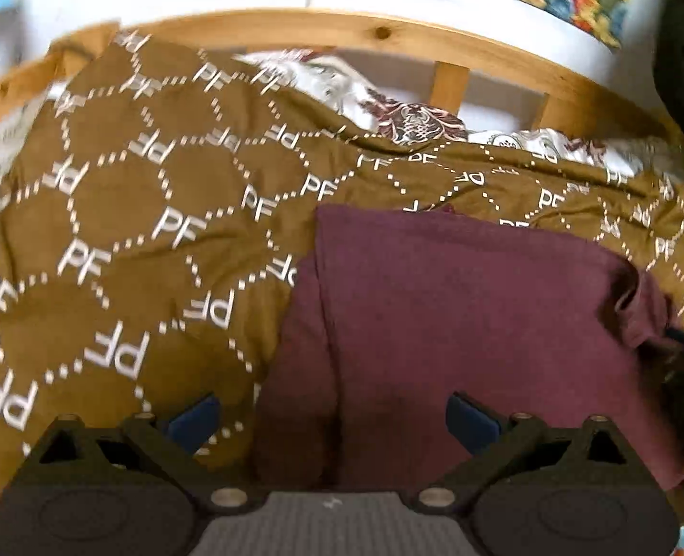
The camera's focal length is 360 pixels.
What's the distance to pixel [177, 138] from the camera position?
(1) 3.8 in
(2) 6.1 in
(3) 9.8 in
(3)

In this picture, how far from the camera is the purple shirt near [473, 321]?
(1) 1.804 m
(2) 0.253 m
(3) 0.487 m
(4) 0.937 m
(2)

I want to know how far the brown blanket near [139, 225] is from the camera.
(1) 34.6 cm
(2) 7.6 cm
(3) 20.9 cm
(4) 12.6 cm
(3)

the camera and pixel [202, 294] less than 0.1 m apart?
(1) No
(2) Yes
(1)

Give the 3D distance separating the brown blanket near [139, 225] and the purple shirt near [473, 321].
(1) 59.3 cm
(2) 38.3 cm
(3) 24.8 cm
(3)

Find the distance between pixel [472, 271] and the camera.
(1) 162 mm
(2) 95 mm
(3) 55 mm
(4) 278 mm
(4)

